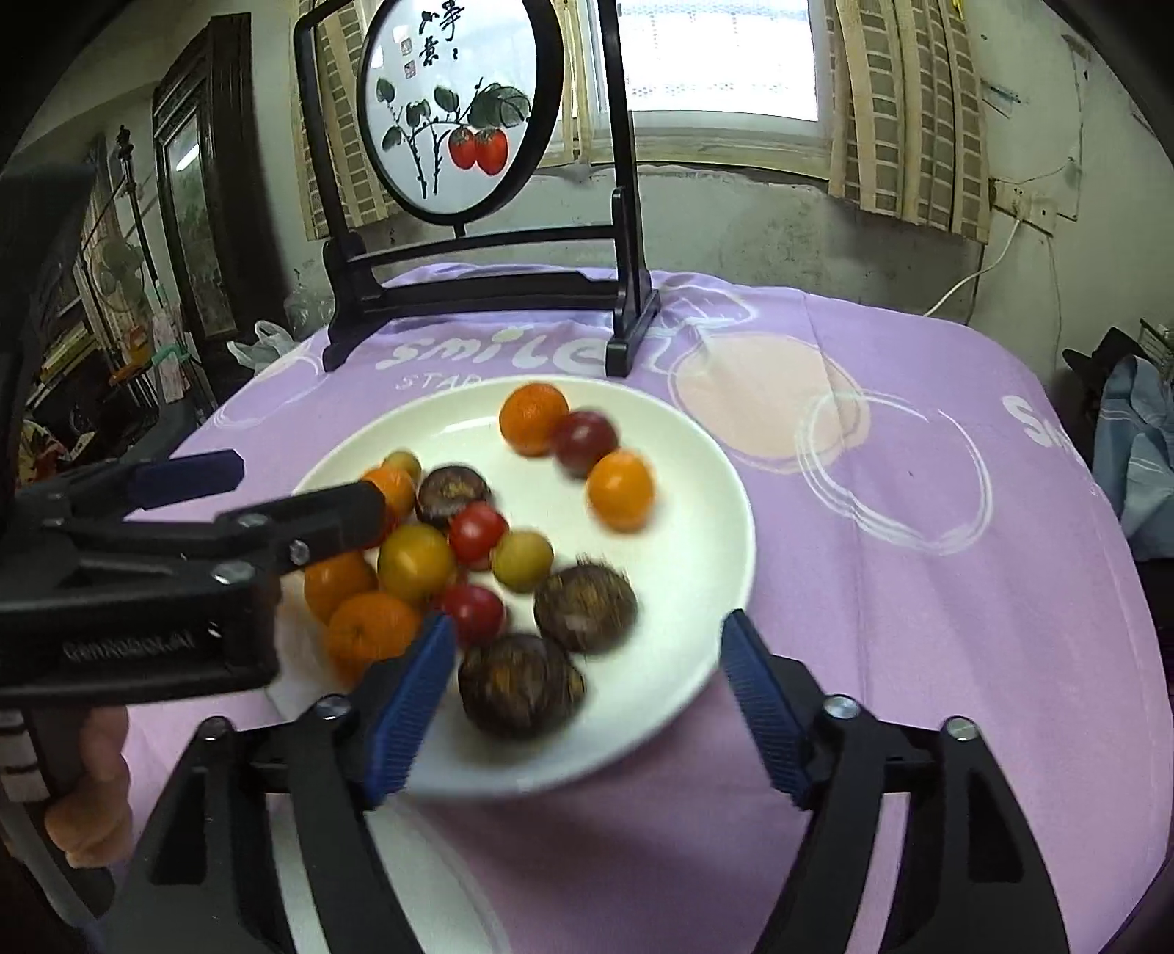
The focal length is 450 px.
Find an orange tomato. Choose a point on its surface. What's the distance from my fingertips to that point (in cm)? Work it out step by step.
Where the fingertips would meet: at (593, 624), depth ≈ 12.9 cm
Orange tomato: at (621, 492), depth ≈ 20.7 cm
Forward = object depth - fingertip depth = 20.7 - 12.9 = 7.8 cm
Right of the fingertips ≈ 1.4 cm
Down from the fingertips ≈ -4.0 cm
Total distance = √(forward² + right² + down²) = √(7.8² + 1.4² + (-4.0)²) = 8.9 cm
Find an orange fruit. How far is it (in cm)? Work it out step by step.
Location: (532, 412)
Edges: (514, 449), (548, 384)
Size in pixels = √((548 - 514)² + (449 - 384)²) = 73 px
Physical size ≈ 4.5 cm
Distance from the camera = focal length × physical size / size in pixels = 450 × 4.5 / 73 = 27.7 cm
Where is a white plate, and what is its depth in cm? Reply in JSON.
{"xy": [690, 564], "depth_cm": 20.5}
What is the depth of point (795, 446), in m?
0.264
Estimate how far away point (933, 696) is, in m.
0.142
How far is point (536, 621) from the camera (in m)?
0.179
